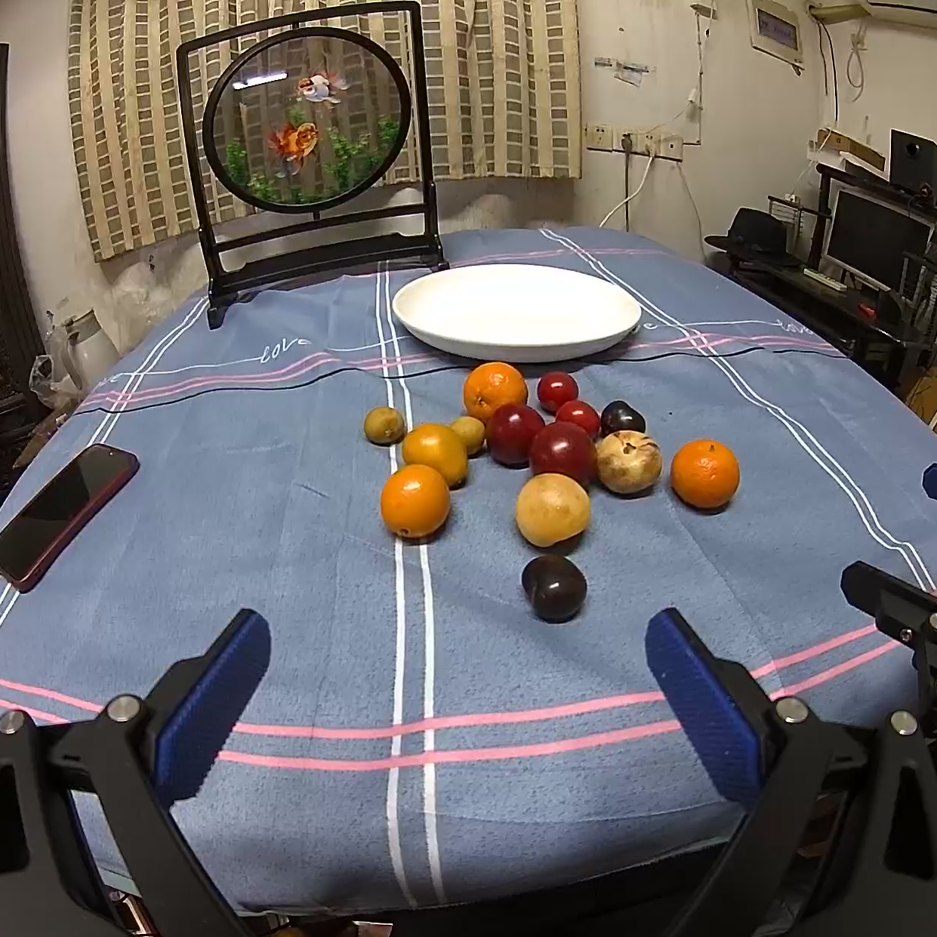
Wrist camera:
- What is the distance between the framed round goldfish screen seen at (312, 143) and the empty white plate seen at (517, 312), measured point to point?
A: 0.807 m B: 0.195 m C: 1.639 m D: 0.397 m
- D
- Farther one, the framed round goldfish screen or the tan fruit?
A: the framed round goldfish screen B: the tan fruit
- A
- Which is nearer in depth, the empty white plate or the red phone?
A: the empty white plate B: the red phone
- B
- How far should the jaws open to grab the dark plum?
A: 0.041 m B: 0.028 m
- B
